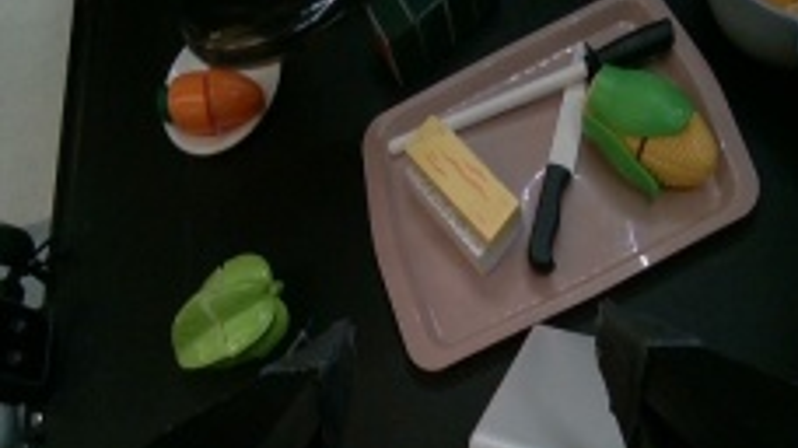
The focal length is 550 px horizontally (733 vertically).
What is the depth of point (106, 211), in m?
0.42
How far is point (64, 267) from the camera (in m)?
0.41
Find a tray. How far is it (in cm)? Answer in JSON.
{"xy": [446, 313], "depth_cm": 32.8}
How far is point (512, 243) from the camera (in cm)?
33.3
